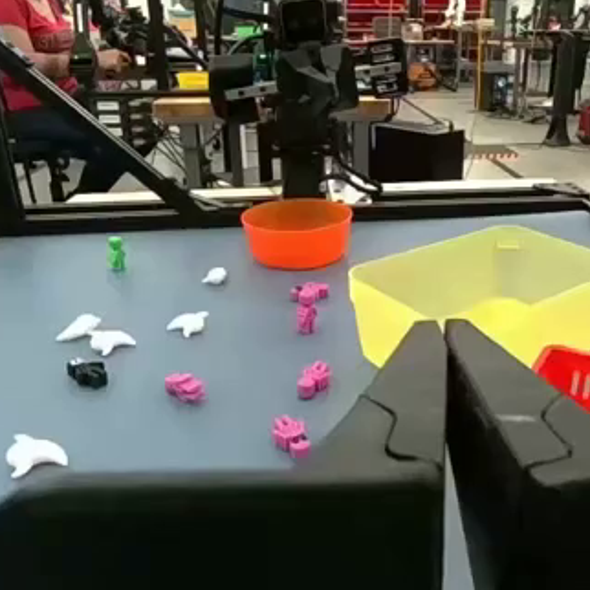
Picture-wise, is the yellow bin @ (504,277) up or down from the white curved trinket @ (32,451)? Up
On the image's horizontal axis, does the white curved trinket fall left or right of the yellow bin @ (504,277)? Left
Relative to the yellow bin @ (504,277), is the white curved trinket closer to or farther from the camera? Closer
